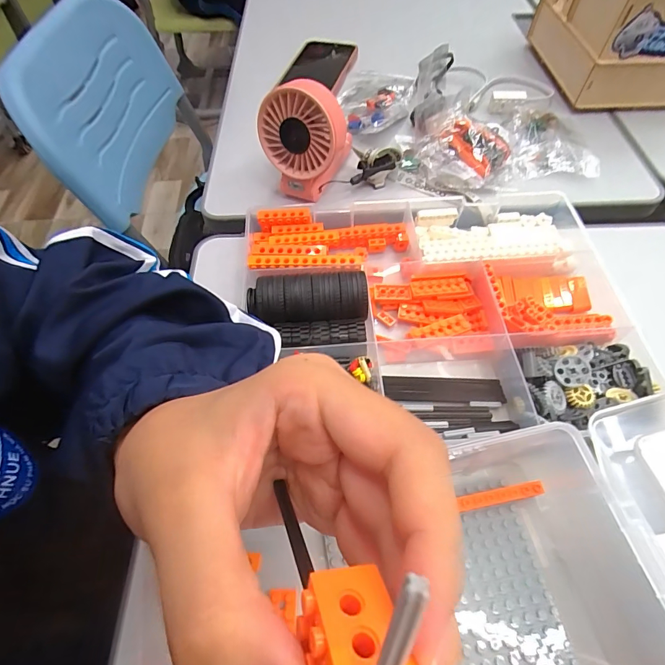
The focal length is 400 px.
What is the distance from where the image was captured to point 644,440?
0.218m

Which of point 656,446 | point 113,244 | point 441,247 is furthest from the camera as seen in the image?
point 441,247

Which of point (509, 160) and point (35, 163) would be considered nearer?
point (509, 160)

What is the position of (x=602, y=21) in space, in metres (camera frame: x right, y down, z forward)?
(0.306, -0.352, 0.449)

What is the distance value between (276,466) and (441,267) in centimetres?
24.7

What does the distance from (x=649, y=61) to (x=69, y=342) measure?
66.3 cm

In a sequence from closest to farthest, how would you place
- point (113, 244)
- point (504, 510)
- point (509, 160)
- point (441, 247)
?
point (504, 510)
point (113, 244)
point (441, 247)
point (509, 160)

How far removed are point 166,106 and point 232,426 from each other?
800 millimetres

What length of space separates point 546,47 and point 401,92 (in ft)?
0.799

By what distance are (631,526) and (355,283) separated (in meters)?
0.222

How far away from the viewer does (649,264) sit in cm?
37.5

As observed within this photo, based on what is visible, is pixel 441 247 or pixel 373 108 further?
pixel 373 108

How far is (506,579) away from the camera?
0.239 meters

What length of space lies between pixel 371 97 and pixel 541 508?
0.472 metres

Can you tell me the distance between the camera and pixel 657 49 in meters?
0.456

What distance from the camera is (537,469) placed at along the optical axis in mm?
271

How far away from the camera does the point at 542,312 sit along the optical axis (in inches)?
12.43

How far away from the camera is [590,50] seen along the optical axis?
46.3 cm

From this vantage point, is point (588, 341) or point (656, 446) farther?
point (588, 341)

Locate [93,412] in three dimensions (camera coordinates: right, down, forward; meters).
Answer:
(-0.097, 0.032, 0.160)

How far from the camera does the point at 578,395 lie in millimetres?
287

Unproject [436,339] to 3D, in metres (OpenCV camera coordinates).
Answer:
(0.084, 0.006, 0.318)

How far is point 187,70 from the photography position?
147.1cm
